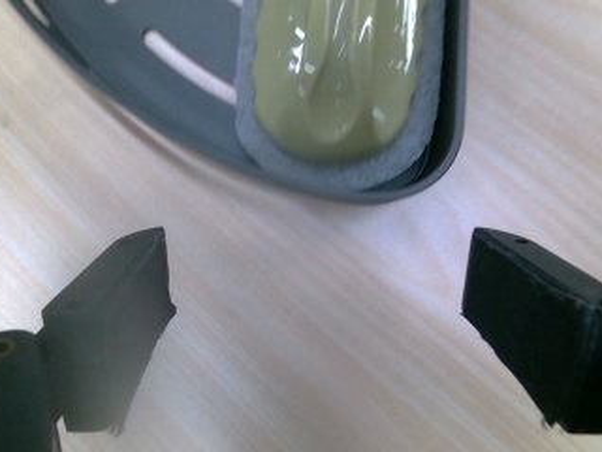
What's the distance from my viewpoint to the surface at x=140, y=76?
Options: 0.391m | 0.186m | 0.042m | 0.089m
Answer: 0.186m
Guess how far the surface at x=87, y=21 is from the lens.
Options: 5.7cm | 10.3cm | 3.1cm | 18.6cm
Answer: 18.6cm
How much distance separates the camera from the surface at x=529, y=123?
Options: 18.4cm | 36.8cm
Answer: 18.4cm
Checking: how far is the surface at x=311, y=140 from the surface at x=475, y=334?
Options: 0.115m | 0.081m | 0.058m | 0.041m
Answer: 0.115m
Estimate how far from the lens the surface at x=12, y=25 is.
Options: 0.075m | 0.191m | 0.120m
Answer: 0.191m
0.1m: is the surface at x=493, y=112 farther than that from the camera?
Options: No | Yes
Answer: Yes
